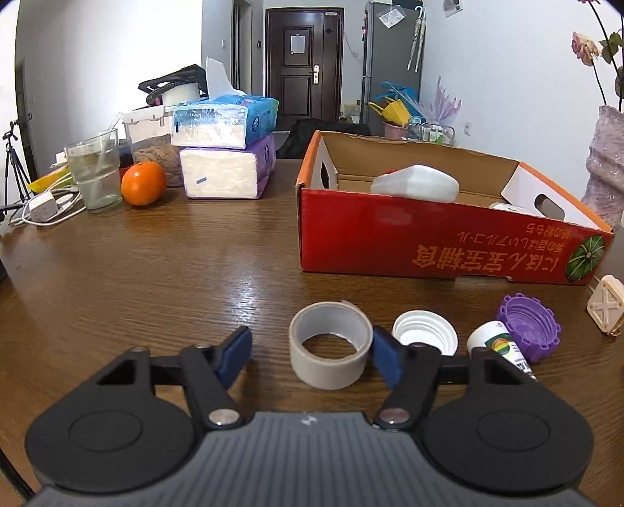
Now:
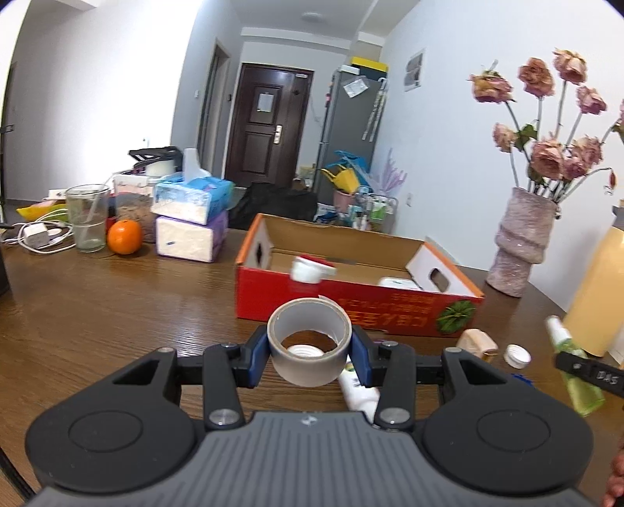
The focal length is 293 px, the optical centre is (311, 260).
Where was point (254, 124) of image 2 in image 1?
[289, 67]
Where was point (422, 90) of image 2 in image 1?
[466, 13]
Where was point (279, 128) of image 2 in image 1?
[316, 67]
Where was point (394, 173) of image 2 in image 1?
[447, 101]
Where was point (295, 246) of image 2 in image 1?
[366, 169]
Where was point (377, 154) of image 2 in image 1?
[425, 84]
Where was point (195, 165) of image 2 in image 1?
[224, 80]
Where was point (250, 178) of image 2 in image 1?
[293, 120]
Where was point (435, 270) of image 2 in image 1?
[541, 196]
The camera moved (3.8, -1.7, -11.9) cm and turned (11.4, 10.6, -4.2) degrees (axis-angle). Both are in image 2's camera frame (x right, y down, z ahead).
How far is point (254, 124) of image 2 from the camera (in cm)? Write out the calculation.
Same point in image 1: (289, 67)
Lens distortion: too large to triangulate
Depth by eye ≈ 421.8 cm
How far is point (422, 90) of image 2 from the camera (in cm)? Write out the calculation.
Same point in image 1: (466, 13)
Lens distortion: too large to triangulate
Depth by eye ≈ 175.0 cm
